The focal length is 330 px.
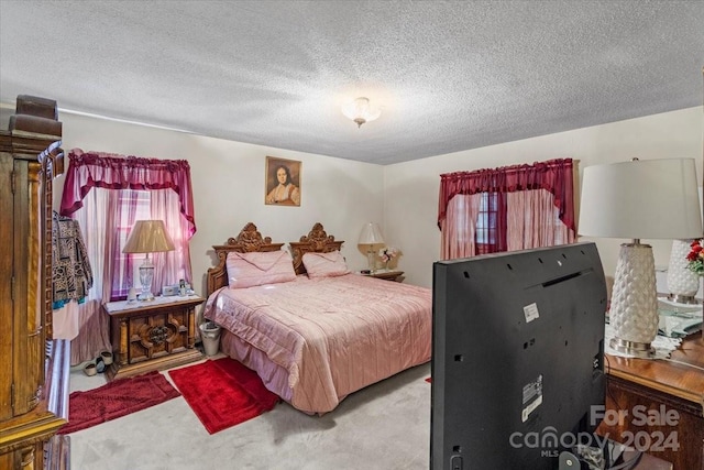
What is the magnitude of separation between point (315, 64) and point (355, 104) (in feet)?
1.79

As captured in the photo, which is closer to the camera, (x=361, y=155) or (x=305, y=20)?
(x=305, y=20)

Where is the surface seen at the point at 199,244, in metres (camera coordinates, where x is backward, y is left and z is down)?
(-3.65, 1.71, 0.11)

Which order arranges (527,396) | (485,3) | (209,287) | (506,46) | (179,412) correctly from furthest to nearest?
(209,287) > (179,412) > (506,46) > (485,3) > (527,396)

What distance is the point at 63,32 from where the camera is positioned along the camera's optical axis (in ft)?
5.50

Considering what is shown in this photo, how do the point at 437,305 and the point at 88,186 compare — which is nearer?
the point at 437,305

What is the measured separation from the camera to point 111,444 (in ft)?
6.65

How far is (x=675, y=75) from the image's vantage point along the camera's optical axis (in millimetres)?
2098

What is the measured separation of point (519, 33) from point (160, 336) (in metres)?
3.64

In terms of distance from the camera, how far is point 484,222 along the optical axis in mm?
3986

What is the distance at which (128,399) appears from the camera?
2.51 m

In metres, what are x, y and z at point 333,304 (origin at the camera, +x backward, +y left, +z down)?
(-2.93, 0.16, 0.62)

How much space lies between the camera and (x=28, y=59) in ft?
6.40

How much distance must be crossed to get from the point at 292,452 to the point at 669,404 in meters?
1.85

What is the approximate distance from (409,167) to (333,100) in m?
2.67

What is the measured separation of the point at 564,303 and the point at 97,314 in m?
3.72

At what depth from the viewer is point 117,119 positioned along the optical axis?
3064mm

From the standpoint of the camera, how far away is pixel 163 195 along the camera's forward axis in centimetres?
334

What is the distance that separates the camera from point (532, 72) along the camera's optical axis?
208 cm

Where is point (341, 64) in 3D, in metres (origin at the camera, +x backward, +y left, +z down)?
(-1.96, 0.06, -1.03)

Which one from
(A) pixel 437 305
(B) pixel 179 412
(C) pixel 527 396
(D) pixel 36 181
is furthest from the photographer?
(B) pixel 179 412

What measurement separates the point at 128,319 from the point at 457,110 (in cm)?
341

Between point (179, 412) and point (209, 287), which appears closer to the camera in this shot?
point (179, 412)
